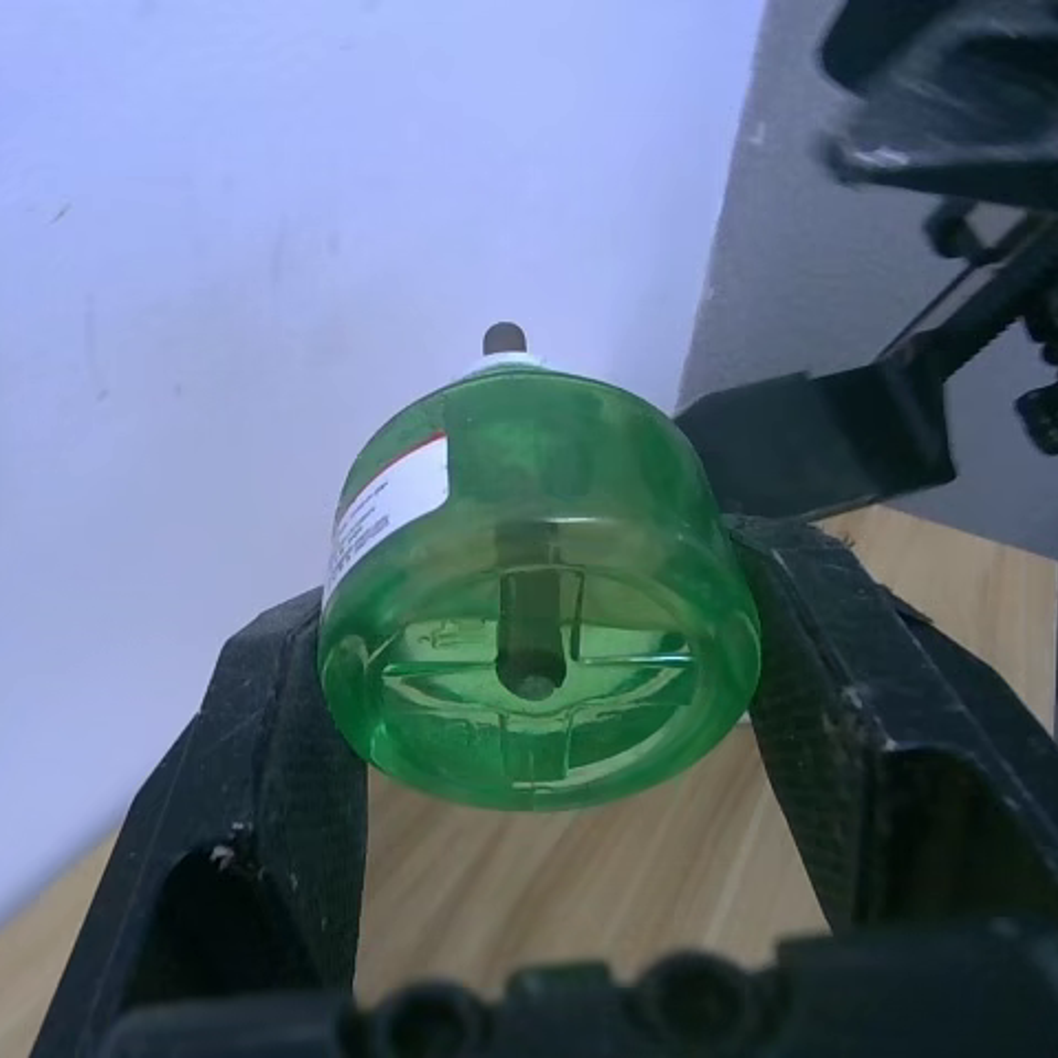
Question: Would you mind estimating how wide the green bottle at x=538, y=622 is (meters)? No need to be exact.
Answer: 0.05 m

Question: Checking: how far is the green bottle at x=538, y=622 from my camera right now (meters)? No need to be exact.
Answer: 0.08 m

